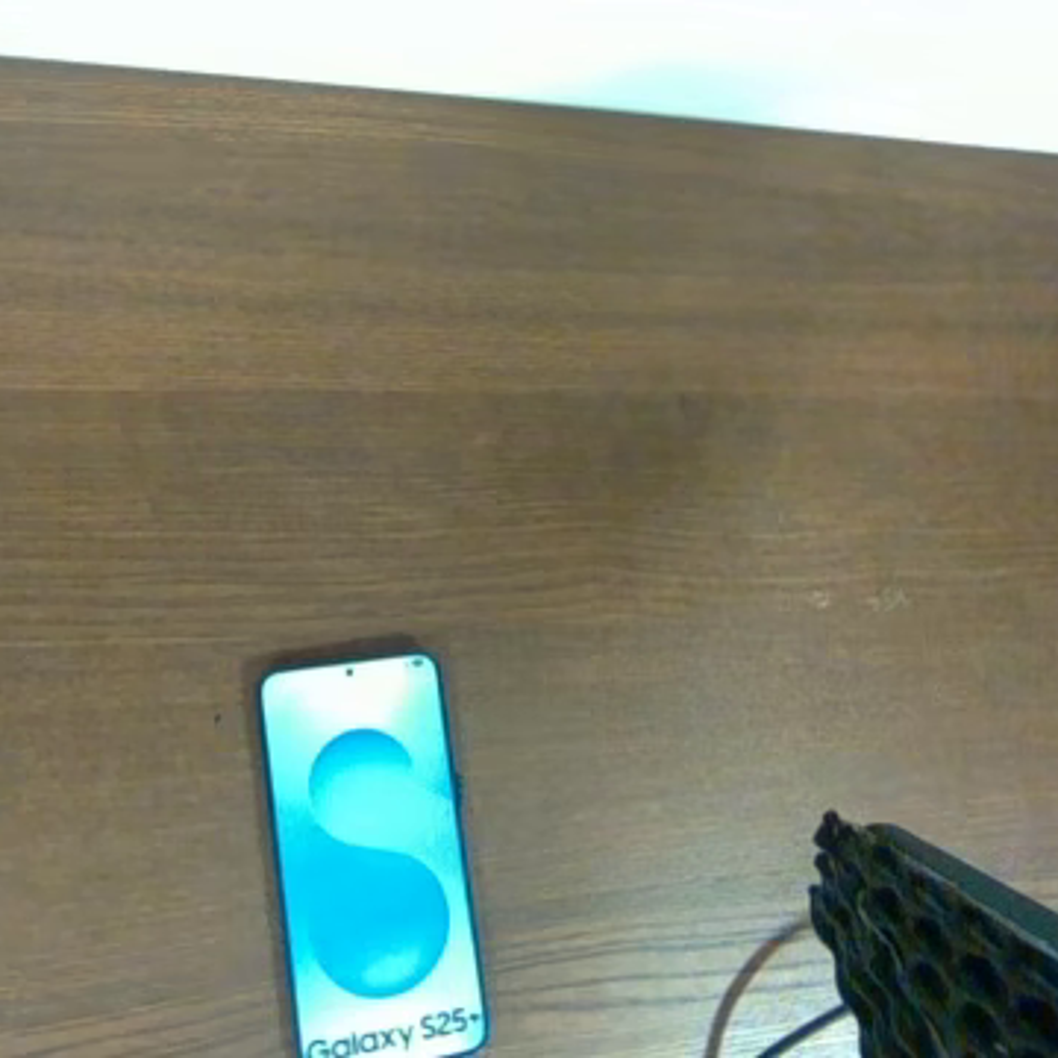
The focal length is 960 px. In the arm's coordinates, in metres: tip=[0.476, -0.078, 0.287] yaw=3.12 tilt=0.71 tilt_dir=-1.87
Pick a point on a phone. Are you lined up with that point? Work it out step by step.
Phone: at (360, 759)
Where the gripper would land, going straight down: (224, 774)
Gap right in the image: about 0.053 m
Gap up in the image: about 0.006 m
Image right, in the arm's axes = (cos(yaw), sin(yaw)) = (cos(3.12), sin(3.12)) = (-1.000, 0.022)
Image up, in the arm's axes = (-sin(yaw), cos(yaw)) = (-0.022, -1.000)
Move = gap right * image right + gap up * image up = 0.053 * (-1.000, 0.022) + 0.006 * (-0.022, -1.000) = (-0.053, -0.005) m
Goal = tip + move = (0.476, -0.078) + (-0.053, -0.005) = (0.423, -0.083) m
Distance to move = sqrt((-0.053)^2 + (-0.005)^2) = 0.053 m
Lined up (within 0.02 m)? 0.053 >= 0.02, so no
